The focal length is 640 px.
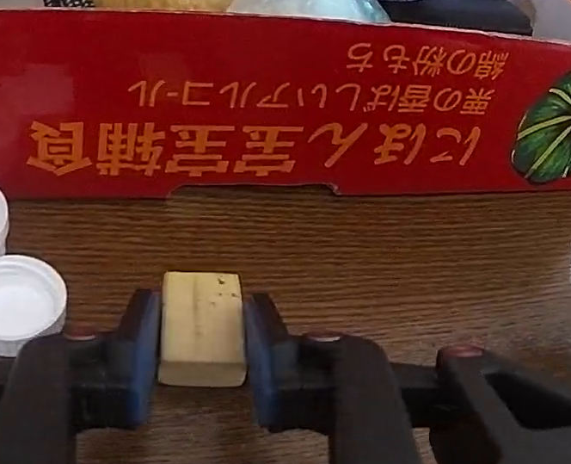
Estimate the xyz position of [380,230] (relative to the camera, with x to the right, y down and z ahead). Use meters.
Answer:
(0.033, 0.000, 0.221)

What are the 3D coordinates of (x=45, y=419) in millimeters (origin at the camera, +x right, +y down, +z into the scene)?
(-30, 24, 75)

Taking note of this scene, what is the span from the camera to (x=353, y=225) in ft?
0.72

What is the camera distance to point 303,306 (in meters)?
0.19

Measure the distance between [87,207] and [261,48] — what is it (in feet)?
0.25

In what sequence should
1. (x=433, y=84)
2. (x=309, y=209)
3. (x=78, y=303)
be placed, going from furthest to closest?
1. (x=309, y=209)
2. (x=433, y=84)
3. (x=78, y=303)

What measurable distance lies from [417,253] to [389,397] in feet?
0.43

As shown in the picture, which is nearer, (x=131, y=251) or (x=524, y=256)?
(x=131, y=251)

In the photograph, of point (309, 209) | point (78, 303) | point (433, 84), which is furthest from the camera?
point (309, 209)

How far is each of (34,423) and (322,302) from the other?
0.12 m

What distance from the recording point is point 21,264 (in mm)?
166

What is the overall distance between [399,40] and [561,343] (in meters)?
0.11

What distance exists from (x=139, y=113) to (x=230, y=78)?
0.03m

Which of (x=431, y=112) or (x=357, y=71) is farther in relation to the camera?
(x=431, y=112)

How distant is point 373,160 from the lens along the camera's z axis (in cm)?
21.7

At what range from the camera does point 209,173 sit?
20.3 cm

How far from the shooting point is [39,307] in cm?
15.8

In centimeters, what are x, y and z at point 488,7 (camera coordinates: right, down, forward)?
(8.1, -8.4, 23.1)

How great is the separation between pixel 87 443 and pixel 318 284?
0.09 metres

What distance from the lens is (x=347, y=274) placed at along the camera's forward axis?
202 millimetres

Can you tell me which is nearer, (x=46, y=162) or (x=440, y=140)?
(x=46, y=162)

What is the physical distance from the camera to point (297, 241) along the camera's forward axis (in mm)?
209

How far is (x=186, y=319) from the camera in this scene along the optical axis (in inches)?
6.06
